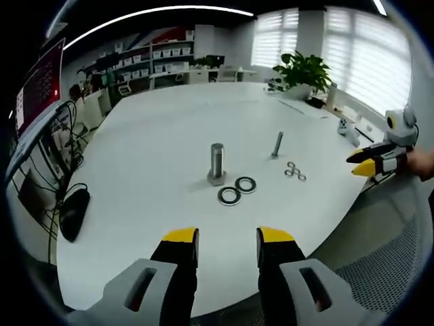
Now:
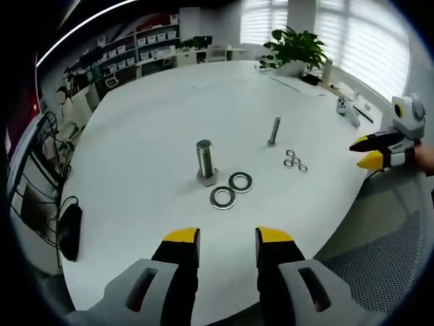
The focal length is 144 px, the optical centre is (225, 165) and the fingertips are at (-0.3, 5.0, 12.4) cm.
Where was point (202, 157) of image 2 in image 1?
[215, 157]
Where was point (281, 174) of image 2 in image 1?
[282, 182]
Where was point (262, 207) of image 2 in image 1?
[264, 207]
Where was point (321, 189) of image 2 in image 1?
[319, 196]
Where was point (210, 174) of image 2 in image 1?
[219, 175]
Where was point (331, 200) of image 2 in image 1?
[328, 206]
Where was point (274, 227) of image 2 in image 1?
[275, 228]
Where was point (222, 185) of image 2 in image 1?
[229, 186]
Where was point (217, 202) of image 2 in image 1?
[224, 199]
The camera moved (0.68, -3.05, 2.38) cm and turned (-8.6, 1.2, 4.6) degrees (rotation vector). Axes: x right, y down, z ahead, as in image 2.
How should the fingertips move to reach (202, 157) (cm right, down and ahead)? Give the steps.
Same point in image 1: (215, 157)
Lens distortion: small
Without the rotation = (215, 157) rotated by (8.6, -1.2, -4.6) degrees = (210, 136)
Parallax in y = 136 − 157 = -21 px
Pixels from centre = 136 − 165 = -29 px
Depth = (focal length × move down − pixels from centre × move ahead) / parallax = (144 × (-3.05) − (-29) × 2.38) / (-21) = (-439.2 − (-69.02)) / (-21) = -370.18 / (-21) = 17.6 cm
Right of the camera = (x − centre x) × depth / focal length = (202 − 225) × 17.6 / 144 = -2.8 cm
Down from the camera = (y − centre y) × depth / focal length = (157 − 165) × 17.6 / 144 = -1.0 cm
Offset = (right, down, depth) − fingertips = (-2.8, -1.0, 17.6) − (-0.3, 5.0, 12.4) = (-2.5, -6.0, 5.2) cm
Between the fingers? no
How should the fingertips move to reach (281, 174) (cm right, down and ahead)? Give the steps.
Same point in image 1: (282, 182)
Lens distortion: small
Without the rotation = (282, 182) rotated by (8.6, -1.2, -4.6) degrees = (279, 156)
Parallax in y = 156 − 174 = -18 px
Pixels from centre = 156 − 165 = -9 px
Depth = (focal length × move down − pixels from centre × move ahead) / parallax = (144 × (-3.05) − (-9) × 2.38) / (-18) = (-439.2 − (-21.42)) / (-18) = -417.78 / (-18) = 23.2 cm
Right of the camera ≈ 9.6 cm
Down from the camera ≈ 1.6 cm
Offset = (right, down, depth) − fingertips = (9.6, 1.6, 23.2) − (-0.3, 5.0, 12.4) = (9.9, -3.4, 10.8) cm
Between the fingers? no
